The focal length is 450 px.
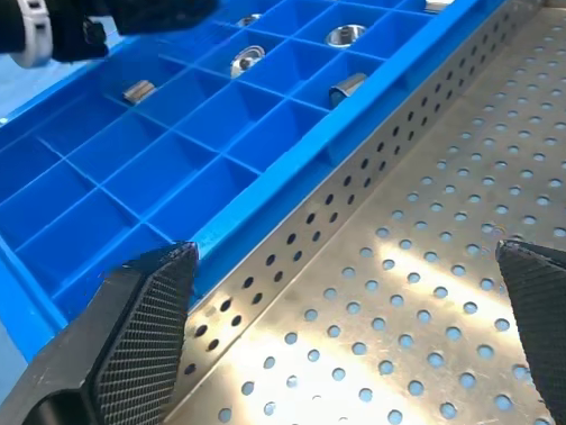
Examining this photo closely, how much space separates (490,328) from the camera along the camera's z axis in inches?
7.98

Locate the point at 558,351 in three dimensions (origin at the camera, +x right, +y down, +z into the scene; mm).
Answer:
(49, 25, 78)

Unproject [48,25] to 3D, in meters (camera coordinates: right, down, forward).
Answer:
(-0.132, -0.106, 0.250)

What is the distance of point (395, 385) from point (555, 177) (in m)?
0.15

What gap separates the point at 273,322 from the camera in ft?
0.76

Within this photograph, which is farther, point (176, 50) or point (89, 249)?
point (176, 50)

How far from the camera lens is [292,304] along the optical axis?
0.23 metres

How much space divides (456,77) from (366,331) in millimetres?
183

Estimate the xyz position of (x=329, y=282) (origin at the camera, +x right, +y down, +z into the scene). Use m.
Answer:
(0.025, 0.038, 0.239)

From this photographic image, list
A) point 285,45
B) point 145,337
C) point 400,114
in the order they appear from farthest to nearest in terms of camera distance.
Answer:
1. point 285,45
2. point 400,114
3. point 145,337

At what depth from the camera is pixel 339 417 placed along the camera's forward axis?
0.20m

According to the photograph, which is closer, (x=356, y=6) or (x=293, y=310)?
(x=293, y=310)

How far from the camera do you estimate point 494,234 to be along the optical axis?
23.4 cm

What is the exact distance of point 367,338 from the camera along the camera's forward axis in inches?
8.43

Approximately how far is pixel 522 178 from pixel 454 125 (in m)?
0.06

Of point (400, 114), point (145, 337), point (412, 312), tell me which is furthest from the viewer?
point (400, 114)

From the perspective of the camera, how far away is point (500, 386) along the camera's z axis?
18.6 centimetres

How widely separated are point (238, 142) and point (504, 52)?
0.720 ft

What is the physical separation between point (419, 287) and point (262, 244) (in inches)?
3.29

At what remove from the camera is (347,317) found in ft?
0.73

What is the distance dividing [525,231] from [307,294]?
0.12 meters

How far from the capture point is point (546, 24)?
0.34 meters
